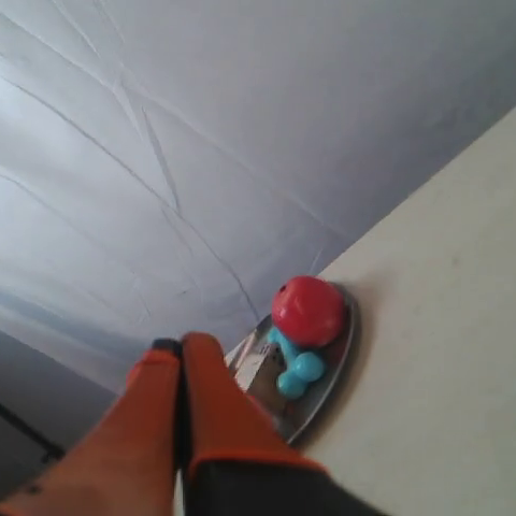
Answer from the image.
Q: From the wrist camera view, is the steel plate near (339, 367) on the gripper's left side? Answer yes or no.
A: no
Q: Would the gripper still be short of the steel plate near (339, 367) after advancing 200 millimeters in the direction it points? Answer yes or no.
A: yes
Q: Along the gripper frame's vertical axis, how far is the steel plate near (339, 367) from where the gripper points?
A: down by 233 millimeters
